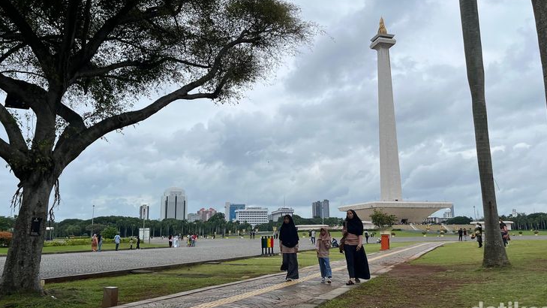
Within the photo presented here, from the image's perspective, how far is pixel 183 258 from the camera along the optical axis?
22.2 metres

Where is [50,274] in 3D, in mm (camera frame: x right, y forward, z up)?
(-7306, 14473, -3947)

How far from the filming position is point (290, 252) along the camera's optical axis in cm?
1073

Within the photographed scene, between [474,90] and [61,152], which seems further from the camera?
[474,90]

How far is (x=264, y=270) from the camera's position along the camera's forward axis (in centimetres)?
1442

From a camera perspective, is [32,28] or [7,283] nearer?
[7,283]

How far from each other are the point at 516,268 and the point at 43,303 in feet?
38.2

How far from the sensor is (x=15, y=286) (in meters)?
8.65

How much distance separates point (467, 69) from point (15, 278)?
45.0 feet

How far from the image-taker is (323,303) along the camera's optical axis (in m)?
7.12

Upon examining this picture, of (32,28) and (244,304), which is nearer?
(244,304)

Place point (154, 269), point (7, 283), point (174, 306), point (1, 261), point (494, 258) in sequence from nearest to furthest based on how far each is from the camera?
point (174, 306)
point (7, 283)
point (494, 258)
point (154, 269)
point (1, 261)

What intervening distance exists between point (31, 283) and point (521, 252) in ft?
61.1

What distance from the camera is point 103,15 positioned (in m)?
12.2

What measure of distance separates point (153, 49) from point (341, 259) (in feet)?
37.4

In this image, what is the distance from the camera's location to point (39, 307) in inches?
299

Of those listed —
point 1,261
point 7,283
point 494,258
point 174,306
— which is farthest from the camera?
point 1,261

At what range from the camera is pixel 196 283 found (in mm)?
11141

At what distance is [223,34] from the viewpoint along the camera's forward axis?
1372 cm

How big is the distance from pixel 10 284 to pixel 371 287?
7.20 m

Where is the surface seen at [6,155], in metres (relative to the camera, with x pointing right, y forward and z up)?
(-5.34, 8.81, -0.02)

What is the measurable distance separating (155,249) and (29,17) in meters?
28.6

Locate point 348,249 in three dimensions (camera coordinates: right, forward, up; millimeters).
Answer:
(1671, 9862, -2131)
